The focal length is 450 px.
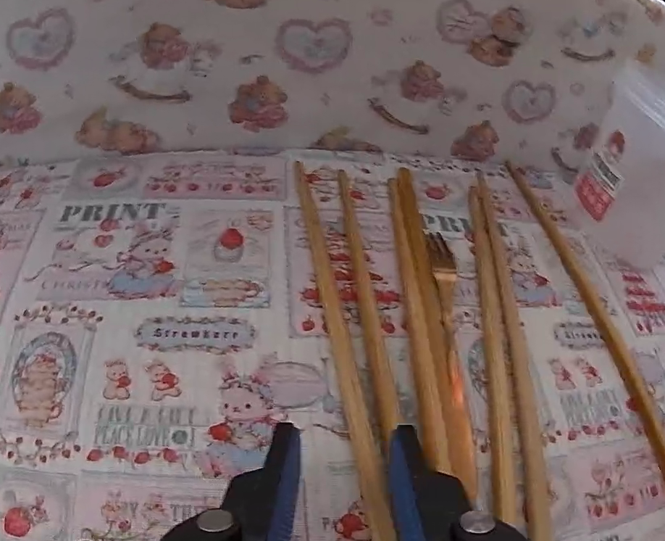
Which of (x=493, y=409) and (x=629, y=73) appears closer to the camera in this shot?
(x=493, y=409)

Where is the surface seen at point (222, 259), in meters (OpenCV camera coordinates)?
(-0.046, -0.005, 0.181)

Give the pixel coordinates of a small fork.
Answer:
(442, 266)

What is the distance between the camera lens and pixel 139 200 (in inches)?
7.80

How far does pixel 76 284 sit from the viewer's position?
162mm

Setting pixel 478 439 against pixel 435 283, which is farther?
pixel 435 283

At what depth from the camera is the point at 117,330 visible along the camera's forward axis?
0.151m

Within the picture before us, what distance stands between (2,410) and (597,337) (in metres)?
0.255

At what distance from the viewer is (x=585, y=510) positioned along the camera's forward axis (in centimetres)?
12.7

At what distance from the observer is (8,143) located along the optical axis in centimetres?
19.0

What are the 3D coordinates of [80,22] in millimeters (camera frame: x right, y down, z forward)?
(-113, -117, 156)

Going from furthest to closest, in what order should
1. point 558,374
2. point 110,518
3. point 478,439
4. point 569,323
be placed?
point 569,323 > point 558,374 > point 478,439 > point 110,518

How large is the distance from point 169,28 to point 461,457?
0.704 feet

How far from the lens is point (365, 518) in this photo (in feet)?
0.396

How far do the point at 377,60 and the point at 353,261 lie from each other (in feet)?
0.343

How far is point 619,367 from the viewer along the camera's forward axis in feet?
0.571

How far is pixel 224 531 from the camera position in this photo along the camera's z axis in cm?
6.9

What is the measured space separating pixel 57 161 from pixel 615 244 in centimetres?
32.2
